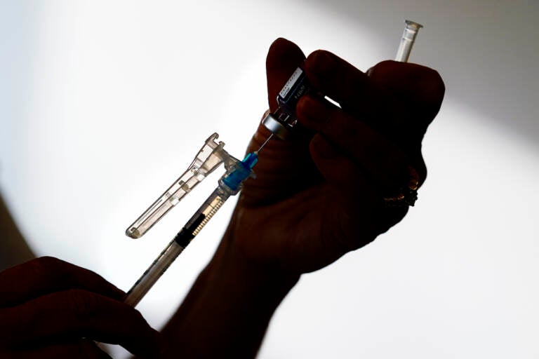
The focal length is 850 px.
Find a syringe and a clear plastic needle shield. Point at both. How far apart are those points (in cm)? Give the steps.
Syringe: at (193, 226), depth ≈ 39.3 cm
Clear plastic needle shield: at (183, 185), depth ≈ 37.4 cm
Gap in the image plane ≈ 2.0 cm
Depth gap = 39.3 - 37.4 = 1.9 cm
Total distance = √(gap in the image plane² + depth gap²) = √(2.0² + 1.9²) = 2.8 cm
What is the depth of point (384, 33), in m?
0.51
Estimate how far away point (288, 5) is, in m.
0.52
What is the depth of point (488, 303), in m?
0.52
